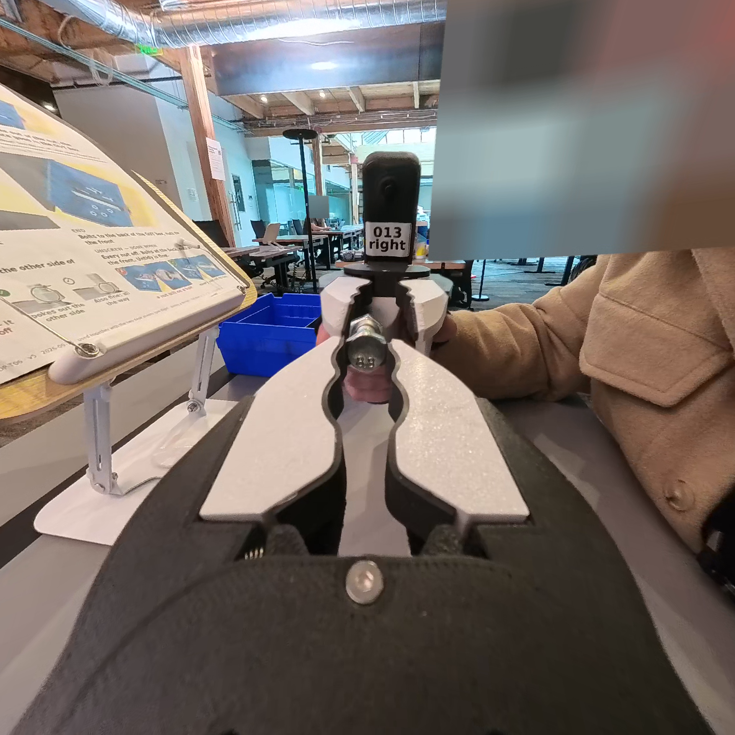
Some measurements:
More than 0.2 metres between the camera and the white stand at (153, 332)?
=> yes
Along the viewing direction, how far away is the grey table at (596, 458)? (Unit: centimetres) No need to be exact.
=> 36 centimetres
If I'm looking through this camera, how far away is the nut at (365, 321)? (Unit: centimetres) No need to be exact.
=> 14 centimetres
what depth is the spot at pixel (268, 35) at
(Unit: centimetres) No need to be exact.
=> 305 centimetres
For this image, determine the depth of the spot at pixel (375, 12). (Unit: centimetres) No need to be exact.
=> 284 centimetres
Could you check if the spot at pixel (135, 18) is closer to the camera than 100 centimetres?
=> no
